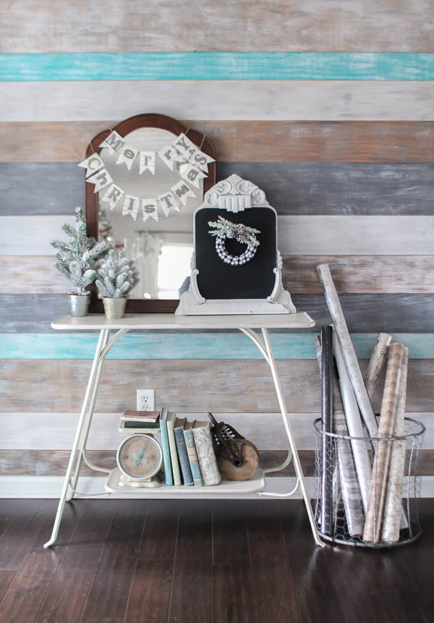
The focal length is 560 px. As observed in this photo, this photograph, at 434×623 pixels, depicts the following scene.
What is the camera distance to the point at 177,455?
2021mm

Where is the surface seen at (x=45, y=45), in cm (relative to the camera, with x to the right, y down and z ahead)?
(-67, -104, 219)

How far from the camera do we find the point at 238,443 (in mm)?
2080

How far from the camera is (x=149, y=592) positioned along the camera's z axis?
1748 mm

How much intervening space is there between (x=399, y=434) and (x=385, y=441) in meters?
0.11

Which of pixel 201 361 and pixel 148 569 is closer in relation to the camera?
pixel 148 569

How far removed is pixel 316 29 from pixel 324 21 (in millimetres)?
43

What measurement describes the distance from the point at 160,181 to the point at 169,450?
40.5 inches

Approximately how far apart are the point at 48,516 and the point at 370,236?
1698 millimetres

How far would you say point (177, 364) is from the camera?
233 cm

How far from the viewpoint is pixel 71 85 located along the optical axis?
2.21 m

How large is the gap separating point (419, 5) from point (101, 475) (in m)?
2.26

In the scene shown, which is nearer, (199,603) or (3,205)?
(199,603)

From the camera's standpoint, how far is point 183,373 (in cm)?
233

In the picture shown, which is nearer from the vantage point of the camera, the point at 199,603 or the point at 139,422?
the point at 199,603

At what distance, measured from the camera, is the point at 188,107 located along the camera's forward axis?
222cm

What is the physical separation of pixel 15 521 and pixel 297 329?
1.34 meters

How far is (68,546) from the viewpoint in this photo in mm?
2006

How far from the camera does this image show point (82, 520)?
2.19 metres

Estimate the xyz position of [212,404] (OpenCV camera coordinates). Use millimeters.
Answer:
(-20, 388, 2344)

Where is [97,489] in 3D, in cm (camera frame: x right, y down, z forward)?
(-50, 74, 235)
